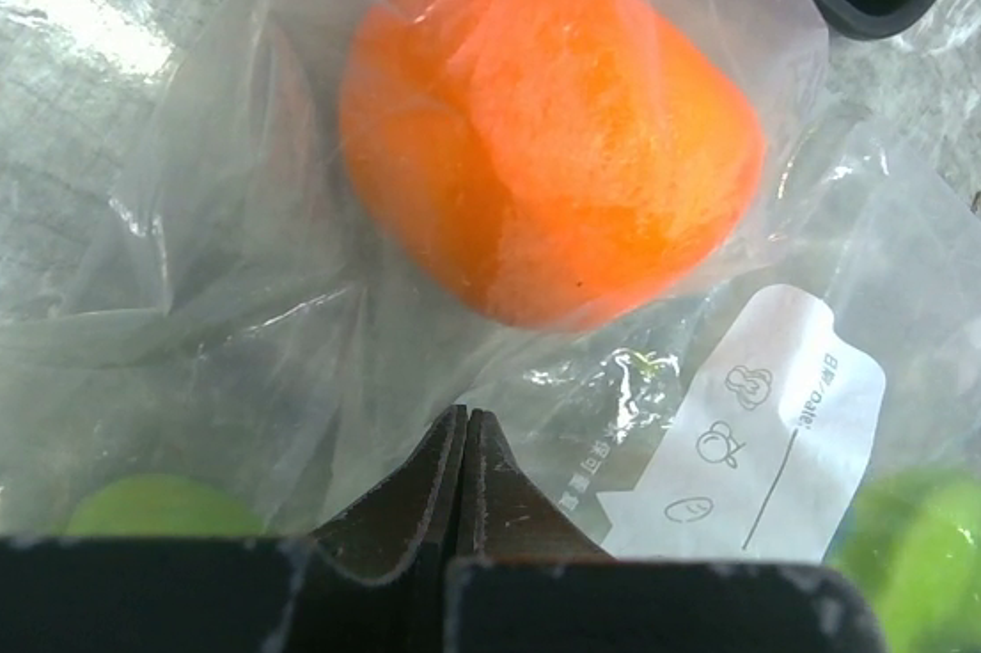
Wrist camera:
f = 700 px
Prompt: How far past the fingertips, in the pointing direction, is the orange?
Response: The axial distance from the jaws to the orange is 1.6 cm.

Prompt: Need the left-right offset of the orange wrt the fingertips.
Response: The lateral offset of the orange from the gripper fingertips is 1.4 cm to the right.

